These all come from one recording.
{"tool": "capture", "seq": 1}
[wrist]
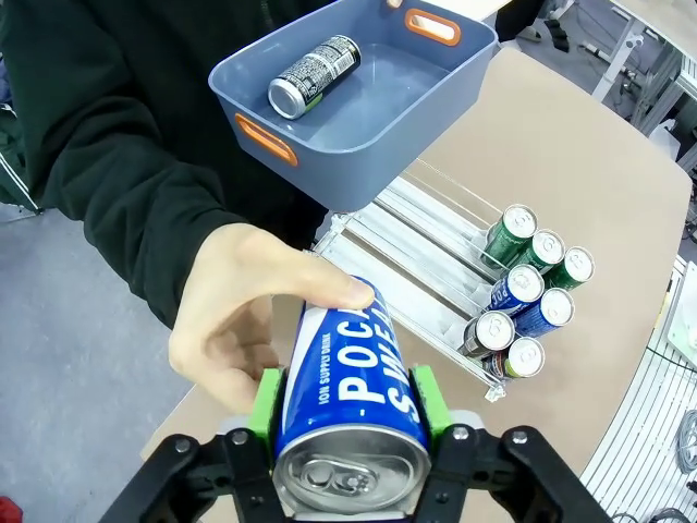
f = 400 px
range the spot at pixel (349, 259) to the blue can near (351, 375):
512 mm
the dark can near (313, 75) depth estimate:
382 mm
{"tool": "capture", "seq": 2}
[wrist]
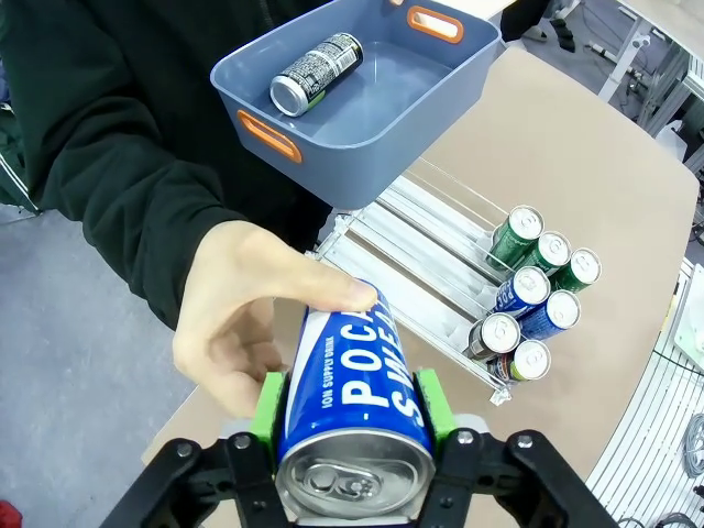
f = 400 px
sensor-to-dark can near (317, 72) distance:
381 mm
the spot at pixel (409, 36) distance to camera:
451 mm
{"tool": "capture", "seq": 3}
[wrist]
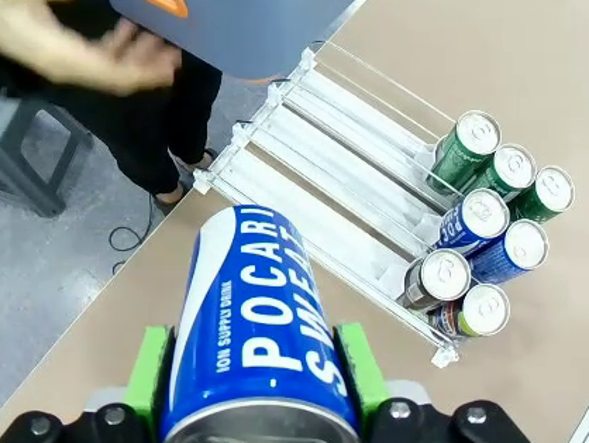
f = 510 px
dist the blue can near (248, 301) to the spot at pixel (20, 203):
1615 mm
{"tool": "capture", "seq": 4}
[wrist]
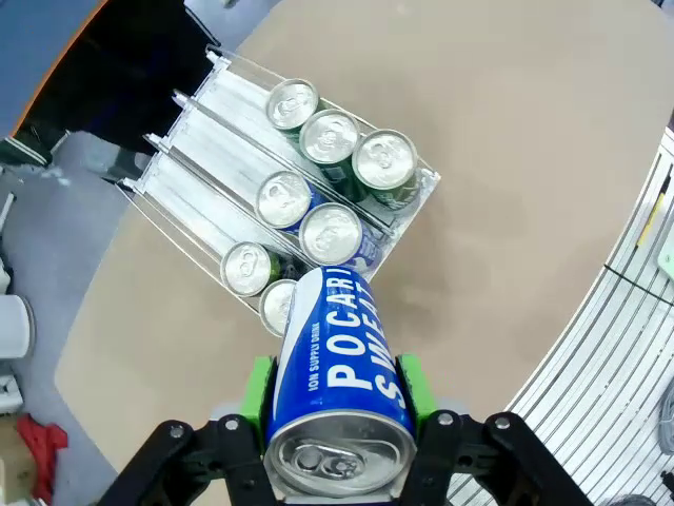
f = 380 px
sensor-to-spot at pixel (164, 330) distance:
504 mm
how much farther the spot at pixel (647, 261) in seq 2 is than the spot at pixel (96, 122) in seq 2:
291 mm
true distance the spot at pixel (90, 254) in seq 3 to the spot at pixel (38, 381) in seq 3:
994 mm
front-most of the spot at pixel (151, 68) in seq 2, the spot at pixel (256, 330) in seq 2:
the spot at pixel (256, 330) in seq 2
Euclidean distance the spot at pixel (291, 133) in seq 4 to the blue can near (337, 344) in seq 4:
246 mm
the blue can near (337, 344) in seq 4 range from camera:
138 mm
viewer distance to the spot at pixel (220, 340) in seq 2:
218 mm
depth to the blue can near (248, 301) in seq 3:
144 mm
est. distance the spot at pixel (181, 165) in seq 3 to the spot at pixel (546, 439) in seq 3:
1176 mm
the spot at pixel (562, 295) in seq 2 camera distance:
468 mm
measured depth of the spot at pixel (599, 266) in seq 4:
374 mm
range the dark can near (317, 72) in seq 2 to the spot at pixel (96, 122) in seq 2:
245 mm
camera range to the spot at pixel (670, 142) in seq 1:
1492 mm
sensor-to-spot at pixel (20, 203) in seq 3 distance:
1495 mm
